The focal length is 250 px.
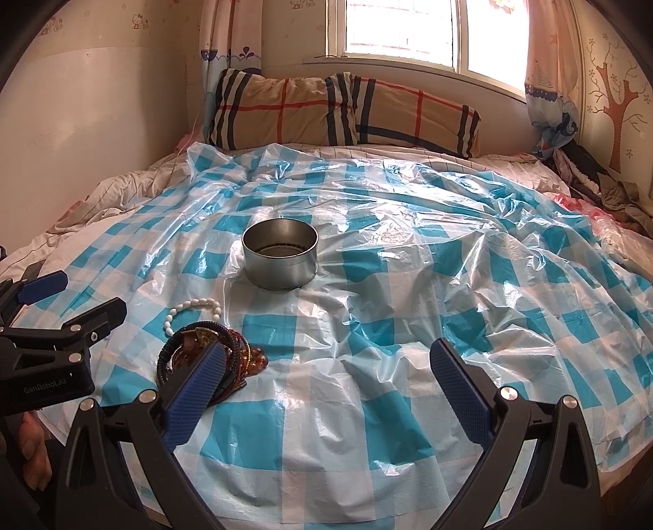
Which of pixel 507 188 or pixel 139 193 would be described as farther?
pixel 139 193

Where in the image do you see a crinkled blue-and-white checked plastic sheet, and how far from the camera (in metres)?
(408, 285), 0.264 metres

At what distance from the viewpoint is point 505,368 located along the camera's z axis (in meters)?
0.181

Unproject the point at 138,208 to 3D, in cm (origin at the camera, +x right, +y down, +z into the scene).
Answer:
(-50.6, -17.3, 51.1)

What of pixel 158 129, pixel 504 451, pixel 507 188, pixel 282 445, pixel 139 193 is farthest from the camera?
pixel 158 129

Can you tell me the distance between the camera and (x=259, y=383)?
0.184 meters

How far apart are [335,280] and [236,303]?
123mm

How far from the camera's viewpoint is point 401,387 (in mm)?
166

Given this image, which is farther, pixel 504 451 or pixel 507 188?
pixel 507 188

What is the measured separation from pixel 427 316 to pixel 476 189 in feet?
1.675

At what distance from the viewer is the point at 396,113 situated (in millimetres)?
850

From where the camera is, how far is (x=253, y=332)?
0.238 meters

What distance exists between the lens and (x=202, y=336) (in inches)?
7.48

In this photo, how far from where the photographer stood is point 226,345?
7.40 inches

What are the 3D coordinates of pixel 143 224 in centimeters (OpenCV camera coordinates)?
(-37.1, -9.8, 39.8)

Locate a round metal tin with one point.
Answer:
[280, 253]

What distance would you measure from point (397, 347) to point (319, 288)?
12.0 centimetres

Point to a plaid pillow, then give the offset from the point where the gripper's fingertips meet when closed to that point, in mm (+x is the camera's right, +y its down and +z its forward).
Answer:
[343,111], offset (59, -692, 736)

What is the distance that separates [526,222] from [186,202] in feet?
2.470

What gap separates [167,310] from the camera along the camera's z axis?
256 millimetres
